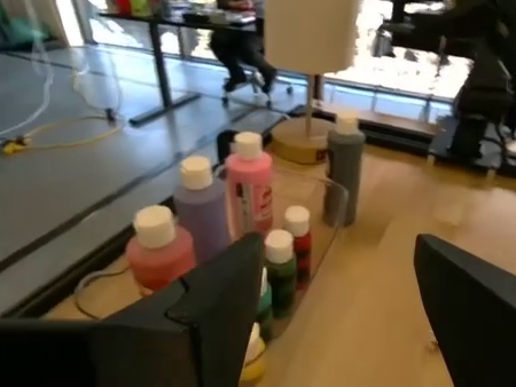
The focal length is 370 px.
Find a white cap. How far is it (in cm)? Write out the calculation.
Position in the image: (154, 221)
Edge pixels: (150, 206), (158, 247)
Apparent size = √((158 - 150)² + (247 - 206)²) = 42 px
Physical size ≈ 3.3 cm
Distance = focal length · physical size / apparent size = 370 · 3.3 / 42 = 29.1 cm
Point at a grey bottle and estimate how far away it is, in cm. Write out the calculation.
Position in the image: (348, 139)
Edge pixels: (328, 168), (360, 170)
Apparent size = √((360 - 328)² + (170 - 168)²) = 32 px
Physical size ≈ 4.3 cm
Distance = focal length · physical size / apparent size = 370 · 4.3 / 32 = 49.7 cm
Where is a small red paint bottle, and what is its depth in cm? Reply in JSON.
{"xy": [296, 213], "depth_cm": 39.2}
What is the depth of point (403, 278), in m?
0.457
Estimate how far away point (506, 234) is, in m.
0.532
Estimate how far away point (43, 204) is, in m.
1.960
